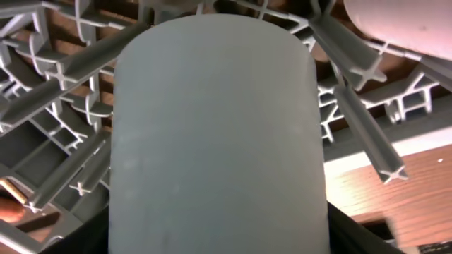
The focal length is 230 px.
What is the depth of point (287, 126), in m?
0.064
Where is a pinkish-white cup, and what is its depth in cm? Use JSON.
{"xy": [406, 22], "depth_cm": 8.3}
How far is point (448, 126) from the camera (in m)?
0.156
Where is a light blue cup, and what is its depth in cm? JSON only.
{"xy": [215, 134], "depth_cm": 5.8}
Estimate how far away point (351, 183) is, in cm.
23.6
